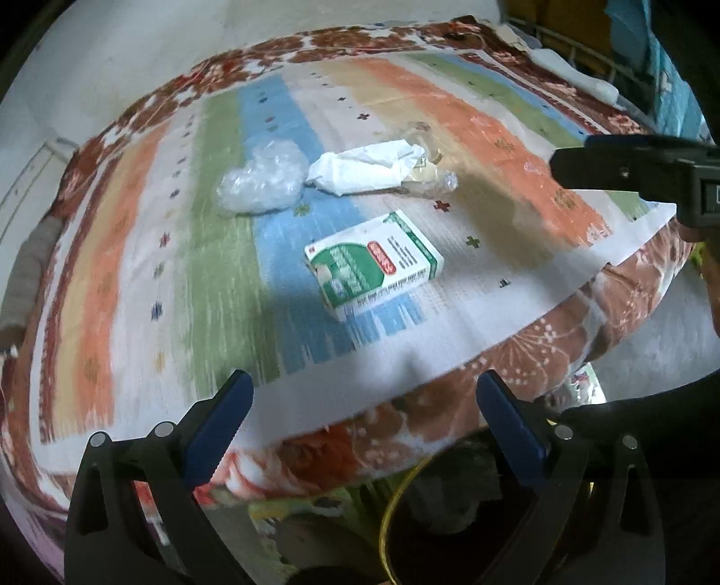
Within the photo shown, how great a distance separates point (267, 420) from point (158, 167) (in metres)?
0.548

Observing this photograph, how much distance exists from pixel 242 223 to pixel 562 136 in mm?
595

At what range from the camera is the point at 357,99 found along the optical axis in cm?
43.1

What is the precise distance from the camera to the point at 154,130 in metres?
0.523

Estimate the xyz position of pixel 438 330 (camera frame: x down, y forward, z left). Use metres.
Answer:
(0.026, 0.215, -0.060)

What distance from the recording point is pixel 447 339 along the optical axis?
0.211m

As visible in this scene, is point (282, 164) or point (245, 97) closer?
point (282, 164)

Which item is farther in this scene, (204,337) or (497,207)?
(497,207)

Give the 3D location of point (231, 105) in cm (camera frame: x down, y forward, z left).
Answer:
(-46.7, 49.2, 32.3)

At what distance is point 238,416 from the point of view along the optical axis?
3.64 inches

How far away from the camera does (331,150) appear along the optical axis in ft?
1.140

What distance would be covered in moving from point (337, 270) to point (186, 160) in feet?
1.406

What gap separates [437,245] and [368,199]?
0.096m

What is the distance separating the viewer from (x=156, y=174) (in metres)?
0.392

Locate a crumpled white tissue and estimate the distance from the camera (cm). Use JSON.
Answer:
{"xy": [365, 169], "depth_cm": 27.3}

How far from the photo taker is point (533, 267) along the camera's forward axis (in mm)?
233

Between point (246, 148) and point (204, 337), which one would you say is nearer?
point (204, 337)

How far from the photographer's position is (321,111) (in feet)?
1.355
